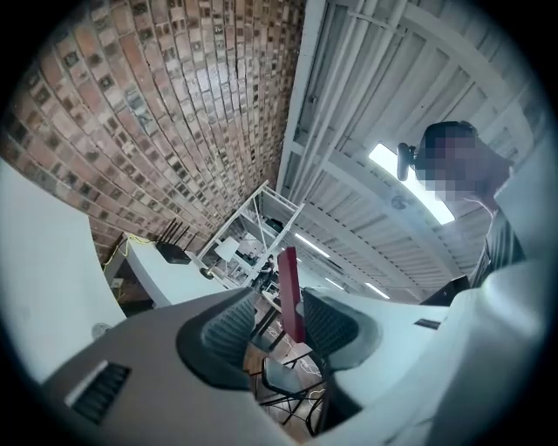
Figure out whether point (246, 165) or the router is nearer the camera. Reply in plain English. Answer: The router.
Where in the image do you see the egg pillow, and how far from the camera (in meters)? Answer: No egg pillow in view, so I can't say.
